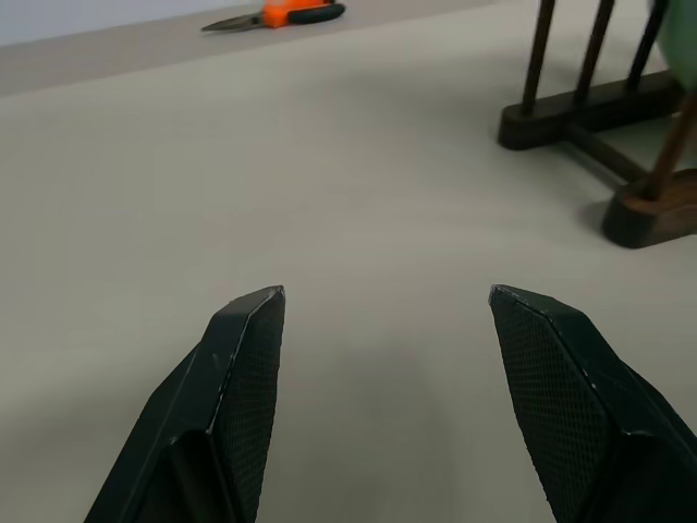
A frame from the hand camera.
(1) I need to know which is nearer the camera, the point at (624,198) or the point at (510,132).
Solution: the point at (624,198)
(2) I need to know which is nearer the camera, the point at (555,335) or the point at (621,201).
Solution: the point at (555,335)
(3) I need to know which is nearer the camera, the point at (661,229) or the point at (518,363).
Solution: the point at (518,363)
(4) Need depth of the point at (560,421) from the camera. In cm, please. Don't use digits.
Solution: seven centimetres
